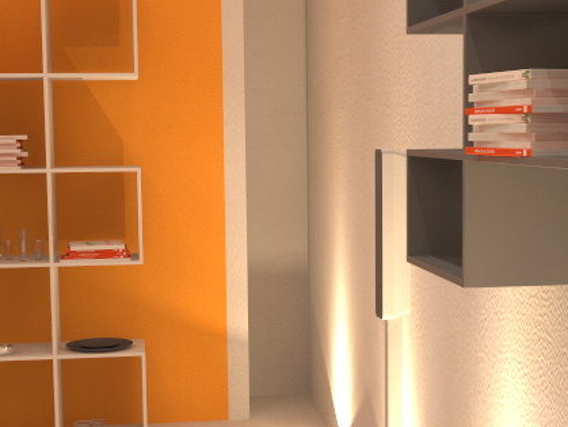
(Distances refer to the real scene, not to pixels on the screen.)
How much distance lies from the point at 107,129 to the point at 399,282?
267 cm

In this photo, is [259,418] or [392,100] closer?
[392,100]

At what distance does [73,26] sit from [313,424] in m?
2.13

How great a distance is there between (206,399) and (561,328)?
3.35 metres

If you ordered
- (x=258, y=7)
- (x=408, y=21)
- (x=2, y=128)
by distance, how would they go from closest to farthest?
(x=408, y=21), (x=2, y=128), (x=258, y=7)

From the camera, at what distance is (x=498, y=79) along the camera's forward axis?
6.81 ft

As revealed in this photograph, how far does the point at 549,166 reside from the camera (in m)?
1.86

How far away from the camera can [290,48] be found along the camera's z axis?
611 centimetres

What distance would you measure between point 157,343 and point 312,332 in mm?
804

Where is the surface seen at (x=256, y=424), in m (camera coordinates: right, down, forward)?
(-0.13, 0.99, 5.58)

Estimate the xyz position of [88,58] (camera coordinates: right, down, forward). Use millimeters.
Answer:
(-882, -697, 5491)

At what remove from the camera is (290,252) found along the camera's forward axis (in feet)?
20.3

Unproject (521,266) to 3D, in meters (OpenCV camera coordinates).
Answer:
(0.47, 0.10, 2.36)

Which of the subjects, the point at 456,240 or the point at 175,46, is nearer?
the point at 456,240

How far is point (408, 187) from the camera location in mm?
2800

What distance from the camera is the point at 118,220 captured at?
556 cm

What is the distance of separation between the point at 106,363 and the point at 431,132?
2566 millimetres

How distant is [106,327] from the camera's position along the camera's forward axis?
18.3 feet

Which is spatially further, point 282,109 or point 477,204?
point 282,109

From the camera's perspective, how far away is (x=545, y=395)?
8.60 feet

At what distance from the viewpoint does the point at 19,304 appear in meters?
5.52

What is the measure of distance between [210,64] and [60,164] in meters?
0.83

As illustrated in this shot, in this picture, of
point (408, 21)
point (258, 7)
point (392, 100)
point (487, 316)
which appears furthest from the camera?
point (258, 7)
